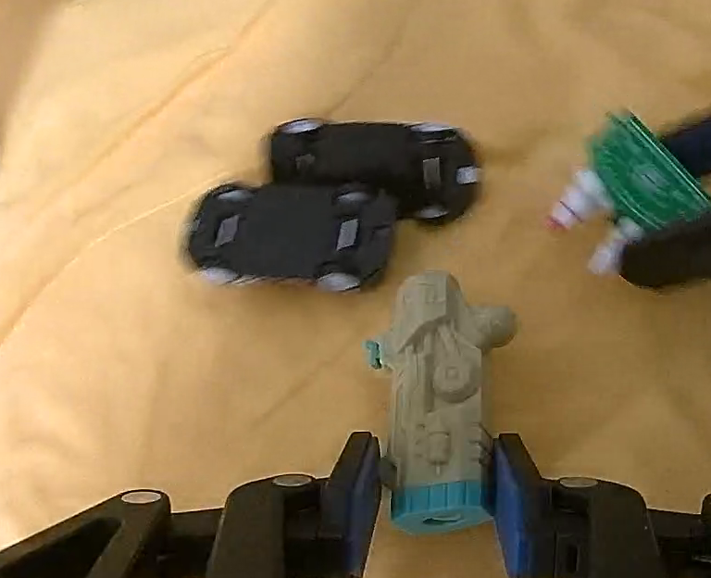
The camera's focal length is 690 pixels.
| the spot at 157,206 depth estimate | 22.6 cm |
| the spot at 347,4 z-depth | 25.1 cm |
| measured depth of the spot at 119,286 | 21.3 cm |
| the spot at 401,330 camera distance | 17.1 cm |
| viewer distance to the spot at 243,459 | 17.9 cm |
